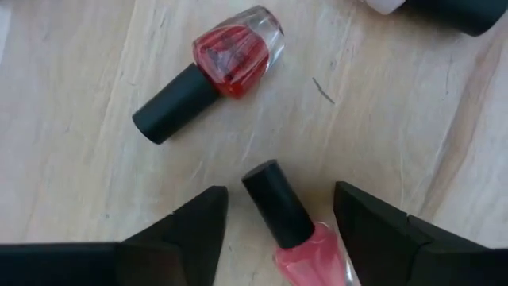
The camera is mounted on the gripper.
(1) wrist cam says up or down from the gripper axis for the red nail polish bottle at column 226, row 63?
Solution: To be aimed dead at the red nail polish bottle at column 226, row 63, I should move in my camera view up.
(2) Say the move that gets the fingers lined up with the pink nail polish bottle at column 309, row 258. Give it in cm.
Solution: For a straight-on approach to the pink nail polish bottle at column 309, row 258, shift the end effector 1.1 centimeters to the right and 1.9 centimeters down.
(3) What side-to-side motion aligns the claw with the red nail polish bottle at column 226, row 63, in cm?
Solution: The horizontal offset in the image from the tool tip to the red nail polish bottle at column 226, row 63 is 2.1 centimeters to the left.
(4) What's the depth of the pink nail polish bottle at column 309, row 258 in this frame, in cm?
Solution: In this image, the depth of the pink nail polish bottle at column 309, row 258 is roughly 9.8 centimeters.
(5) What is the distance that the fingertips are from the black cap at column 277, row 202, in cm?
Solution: Measured at the fingertips, my distance to the black cap at column 277, row 202 is 1.3 centimeters.
